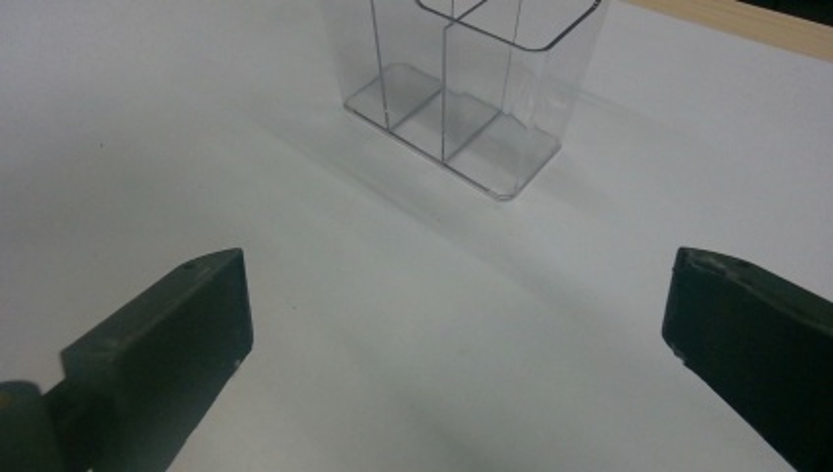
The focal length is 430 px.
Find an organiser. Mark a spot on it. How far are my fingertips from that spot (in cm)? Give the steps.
Where the fingertips would meet: pixel (449, 260), depth ≈ 11.2 cm
Organiser: pixel (460, 69), depth ≈ 17.7 cm
Forward = object depth - fingertip depth = 17.7 - 11.2 = 6.5 cm
Right of the fingertips ≈ 1.0 cm
Down from the fingertips ≈ -7.5 cm
Distance = √(forward² + right² + down²) = √(6.5² + 1.0² + (-7.5)²) = 10.0 cm
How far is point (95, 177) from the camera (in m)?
0.242
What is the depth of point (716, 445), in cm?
15.4
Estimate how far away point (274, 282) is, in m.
0.199
